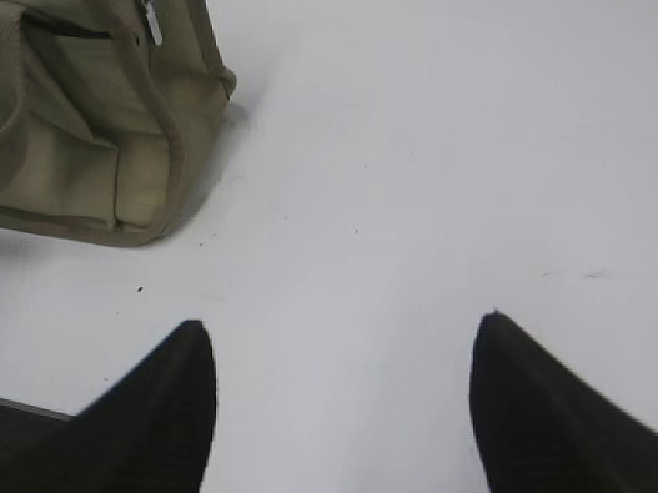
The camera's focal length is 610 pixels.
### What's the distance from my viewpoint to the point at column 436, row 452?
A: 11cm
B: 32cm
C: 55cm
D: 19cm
B

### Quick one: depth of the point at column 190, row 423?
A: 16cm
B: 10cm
B

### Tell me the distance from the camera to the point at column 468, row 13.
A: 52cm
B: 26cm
A

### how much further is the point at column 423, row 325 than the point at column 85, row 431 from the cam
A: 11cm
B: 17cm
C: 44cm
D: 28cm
D

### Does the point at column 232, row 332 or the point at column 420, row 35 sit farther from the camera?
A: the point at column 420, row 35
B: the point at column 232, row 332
A

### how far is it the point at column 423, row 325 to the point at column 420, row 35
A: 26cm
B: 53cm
A

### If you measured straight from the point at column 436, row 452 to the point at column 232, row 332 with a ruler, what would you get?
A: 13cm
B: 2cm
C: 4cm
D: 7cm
A

